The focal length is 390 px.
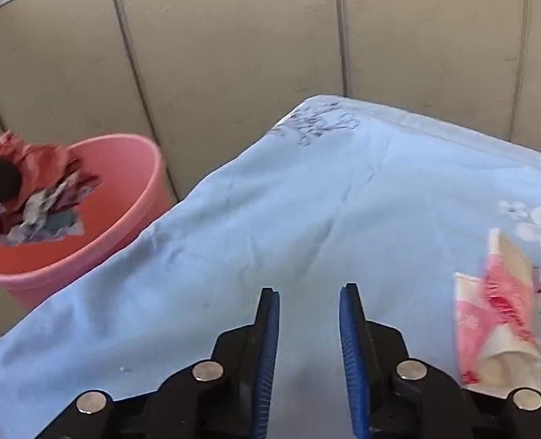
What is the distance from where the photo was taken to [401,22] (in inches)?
24.20

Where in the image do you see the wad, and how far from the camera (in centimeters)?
(41,187), 15.7 centimeters

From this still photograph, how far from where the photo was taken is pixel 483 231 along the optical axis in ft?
0.771

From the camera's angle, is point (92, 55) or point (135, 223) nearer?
point (135, 223)

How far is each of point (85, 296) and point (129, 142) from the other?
0.719 ft

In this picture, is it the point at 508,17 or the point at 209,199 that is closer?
the point at 209,199

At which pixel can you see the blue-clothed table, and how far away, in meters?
(244, 224), 0.283 meters

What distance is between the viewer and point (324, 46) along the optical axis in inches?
25.66

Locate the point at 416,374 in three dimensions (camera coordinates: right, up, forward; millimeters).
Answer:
(31, -35, 76)

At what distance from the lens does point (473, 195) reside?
261 millimetres

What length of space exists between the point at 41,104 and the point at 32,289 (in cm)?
62.0

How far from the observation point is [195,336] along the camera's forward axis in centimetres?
21.8

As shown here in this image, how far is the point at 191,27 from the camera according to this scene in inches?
24.59

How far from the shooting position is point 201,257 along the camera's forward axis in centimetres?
26.6

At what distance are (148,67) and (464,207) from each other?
0.629 metres

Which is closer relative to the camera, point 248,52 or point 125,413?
point 125,413

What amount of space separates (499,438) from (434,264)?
6.89 inches

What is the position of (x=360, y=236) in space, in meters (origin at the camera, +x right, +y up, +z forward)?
(0.060, -0.011, 0.255)

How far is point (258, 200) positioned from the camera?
0.301 m

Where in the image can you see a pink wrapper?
(494, 324)
